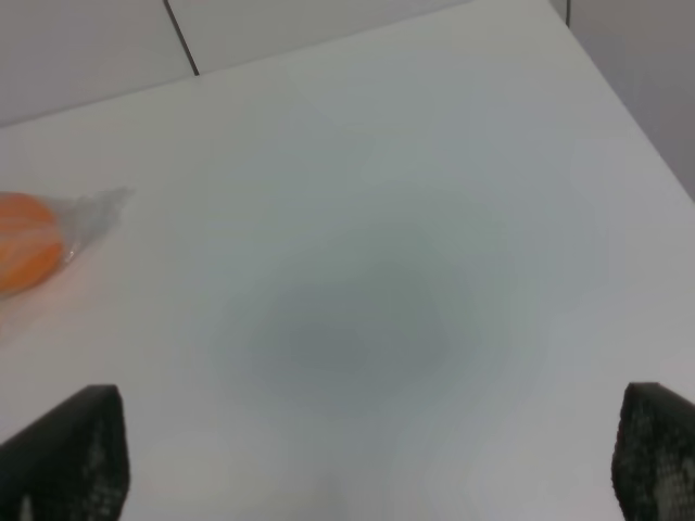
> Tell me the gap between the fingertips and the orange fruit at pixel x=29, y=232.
438mm
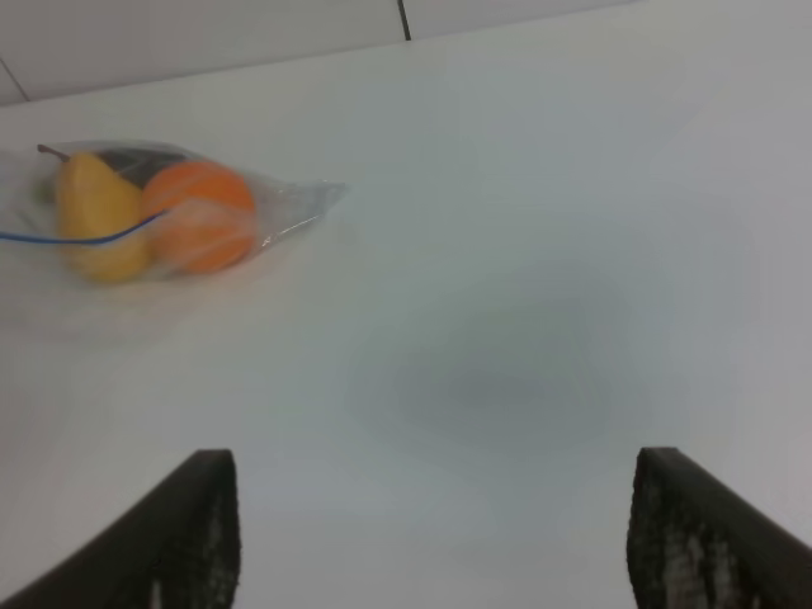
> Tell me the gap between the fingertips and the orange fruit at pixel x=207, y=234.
423mm
